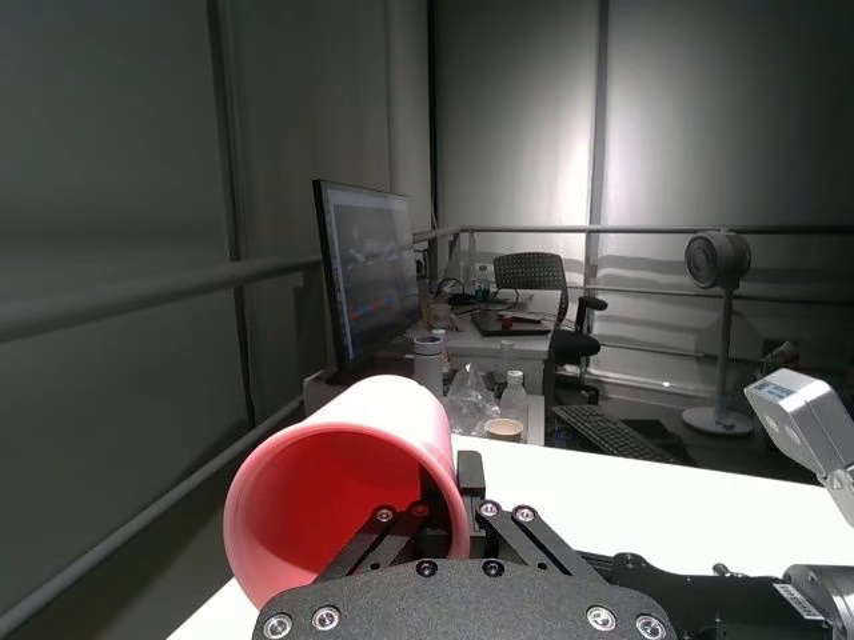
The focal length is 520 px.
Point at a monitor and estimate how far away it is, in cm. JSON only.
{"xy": [367, 287], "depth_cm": 116.3}
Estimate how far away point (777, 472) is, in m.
2.216
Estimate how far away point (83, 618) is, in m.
0.927
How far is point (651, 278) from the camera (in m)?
2.948
